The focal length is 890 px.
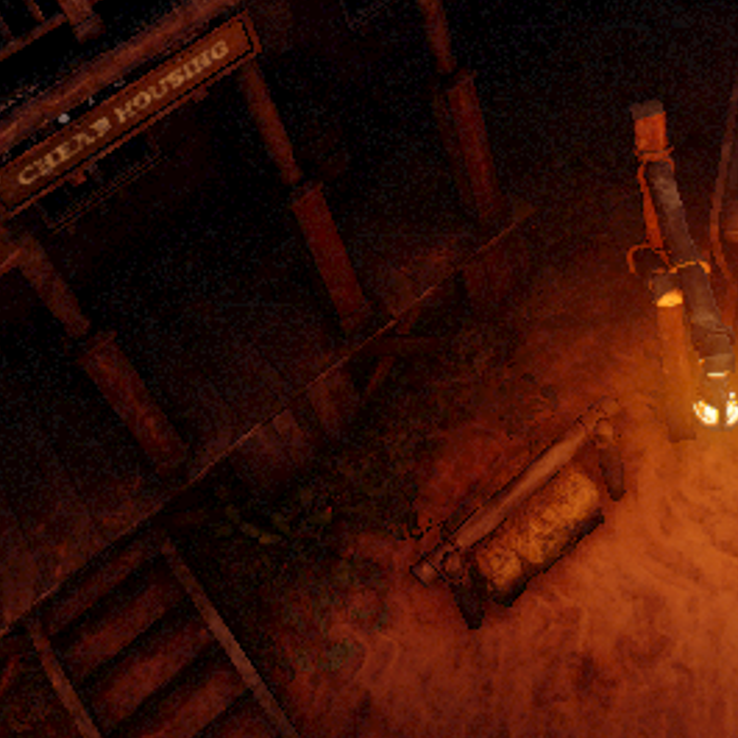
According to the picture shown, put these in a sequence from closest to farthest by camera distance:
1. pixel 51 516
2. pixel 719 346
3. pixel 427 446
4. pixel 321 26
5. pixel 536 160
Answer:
pixel 719 346
pixel 51 516
pixel 427 446
pixel 321 26
pixel 536 160

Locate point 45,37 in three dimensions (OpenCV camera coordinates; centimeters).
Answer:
(-193, -197, 486)

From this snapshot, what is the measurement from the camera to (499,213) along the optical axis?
8467 millimetres

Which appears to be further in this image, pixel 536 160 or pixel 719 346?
pixel 536 160

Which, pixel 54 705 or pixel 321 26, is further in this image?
pixel 321 26

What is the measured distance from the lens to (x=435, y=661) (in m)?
7.42

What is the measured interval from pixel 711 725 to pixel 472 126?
4.52 m

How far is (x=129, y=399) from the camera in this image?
696 cm

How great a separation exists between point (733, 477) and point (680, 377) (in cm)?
97

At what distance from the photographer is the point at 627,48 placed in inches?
436

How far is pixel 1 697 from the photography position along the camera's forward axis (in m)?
7.91

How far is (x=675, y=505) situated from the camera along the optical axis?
765 centimetres

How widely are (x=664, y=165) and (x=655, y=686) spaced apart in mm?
3592

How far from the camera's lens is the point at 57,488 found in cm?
790

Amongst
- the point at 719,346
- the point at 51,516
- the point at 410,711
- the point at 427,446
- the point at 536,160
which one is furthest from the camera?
the point at 536,160

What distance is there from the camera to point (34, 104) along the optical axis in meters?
4.62

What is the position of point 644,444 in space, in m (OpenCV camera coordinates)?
(2.19, 0.50, 8.01)

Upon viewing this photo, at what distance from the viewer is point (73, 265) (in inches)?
362

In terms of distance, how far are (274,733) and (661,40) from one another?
8.69 metres

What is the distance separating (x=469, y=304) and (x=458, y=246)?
759 millimetres

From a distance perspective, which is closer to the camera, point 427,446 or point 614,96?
point 427,446

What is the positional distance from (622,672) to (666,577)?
2.52 ft

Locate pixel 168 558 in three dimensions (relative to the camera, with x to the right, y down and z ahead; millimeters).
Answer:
(-1610, 1410, 7349)
